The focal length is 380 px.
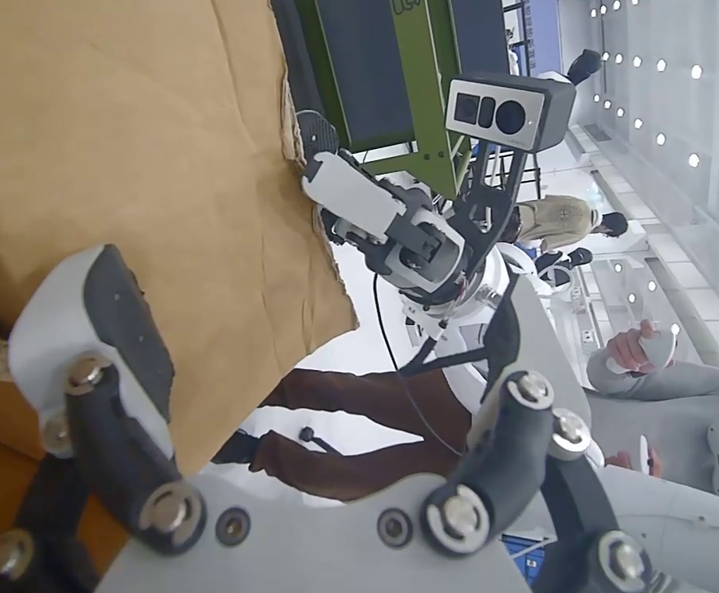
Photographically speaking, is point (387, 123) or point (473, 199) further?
point (387, 123)

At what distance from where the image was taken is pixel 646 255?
5.467 m

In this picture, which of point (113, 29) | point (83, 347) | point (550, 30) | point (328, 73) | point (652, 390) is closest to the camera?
point (83, 347)

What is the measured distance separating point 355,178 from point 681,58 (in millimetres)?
7139

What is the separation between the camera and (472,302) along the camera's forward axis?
0.938ft

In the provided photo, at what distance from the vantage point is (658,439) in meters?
0.785

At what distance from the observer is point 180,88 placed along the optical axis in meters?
0.131

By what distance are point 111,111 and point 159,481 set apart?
0.370ft

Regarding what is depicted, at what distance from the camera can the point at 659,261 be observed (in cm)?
529.9

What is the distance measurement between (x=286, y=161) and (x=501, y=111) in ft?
0.409

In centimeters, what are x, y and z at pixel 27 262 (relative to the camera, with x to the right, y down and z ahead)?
(-9.2, -0.9, 9.3)

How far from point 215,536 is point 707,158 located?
6943 millimetres

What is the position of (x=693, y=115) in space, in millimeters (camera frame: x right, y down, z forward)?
(4453, -2380, 5012)

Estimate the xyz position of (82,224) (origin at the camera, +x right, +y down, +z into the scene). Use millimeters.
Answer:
(-85, -22, 106)

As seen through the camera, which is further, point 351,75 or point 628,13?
point 628,13

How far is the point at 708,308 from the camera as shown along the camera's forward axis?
4.732 meters

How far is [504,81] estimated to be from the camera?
20.7 centimetres

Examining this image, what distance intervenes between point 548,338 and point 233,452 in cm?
124.2

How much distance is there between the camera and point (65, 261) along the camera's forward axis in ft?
0.301

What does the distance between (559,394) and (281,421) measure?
155.0 cm

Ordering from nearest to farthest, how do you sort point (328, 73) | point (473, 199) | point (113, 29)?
point (113, 29) < point (473, 199) < point (328, 73)

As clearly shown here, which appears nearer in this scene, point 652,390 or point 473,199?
point 473,199

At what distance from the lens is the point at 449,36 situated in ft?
2.725
